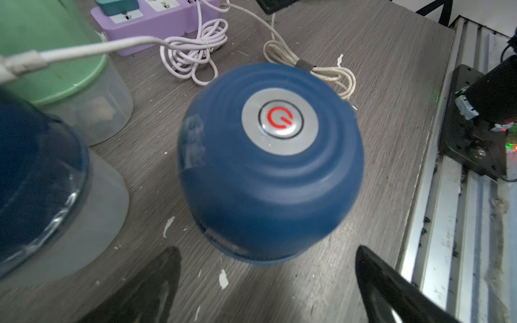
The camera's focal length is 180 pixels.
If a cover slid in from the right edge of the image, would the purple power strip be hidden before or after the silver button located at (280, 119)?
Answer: after
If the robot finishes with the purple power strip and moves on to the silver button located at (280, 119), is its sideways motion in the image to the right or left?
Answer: right
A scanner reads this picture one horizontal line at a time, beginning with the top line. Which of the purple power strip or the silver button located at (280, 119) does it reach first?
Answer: the purple power strip
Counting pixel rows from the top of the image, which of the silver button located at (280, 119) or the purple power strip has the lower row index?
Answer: the purple power strip
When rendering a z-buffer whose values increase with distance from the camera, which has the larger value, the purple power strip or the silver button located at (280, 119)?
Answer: the purple power strip
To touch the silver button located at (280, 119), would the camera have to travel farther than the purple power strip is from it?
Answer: no
